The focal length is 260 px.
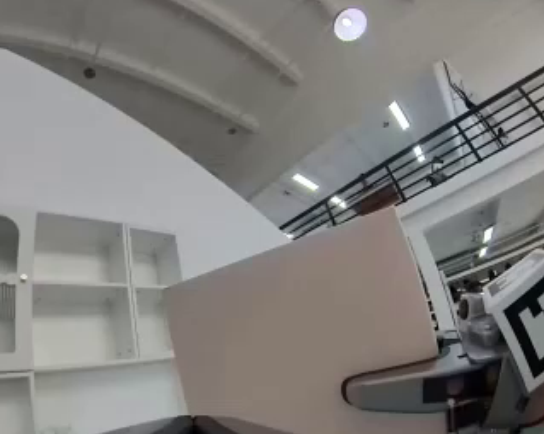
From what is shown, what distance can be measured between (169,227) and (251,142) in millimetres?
4266

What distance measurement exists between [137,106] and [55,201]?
3860 mm

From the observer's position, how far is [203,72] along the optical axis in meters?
4.526

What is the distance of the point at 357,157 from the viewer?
6.434m

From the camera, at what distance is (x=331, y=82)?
208.16 inches

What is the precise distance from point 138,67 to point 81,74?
0.937 m

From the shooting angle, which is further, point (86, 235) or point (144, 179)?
point (144, 179)

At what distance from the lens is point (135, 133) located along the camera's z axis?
176.9 cm

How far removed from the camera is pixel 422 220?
404.8 centimetres

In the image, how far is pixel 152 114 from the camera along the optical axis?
436.2cm

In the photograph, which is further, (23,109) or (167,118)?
(167,118)

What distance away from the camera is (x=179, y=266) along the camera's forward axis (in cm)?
114.2

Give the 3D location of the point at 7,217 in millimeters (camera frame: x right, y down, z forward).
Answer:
(-914, -69, 629)

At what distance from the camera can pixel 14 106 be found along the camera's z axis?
42.99 inches

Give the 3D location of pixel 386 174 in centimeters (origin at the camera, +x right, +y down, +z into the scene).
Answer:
(214.9, -84.8, 508.3)

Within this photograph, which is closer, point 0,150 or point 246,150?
point 0,150

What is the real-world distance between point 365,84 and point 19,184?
6100mm

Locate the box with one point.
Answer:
(309,342)
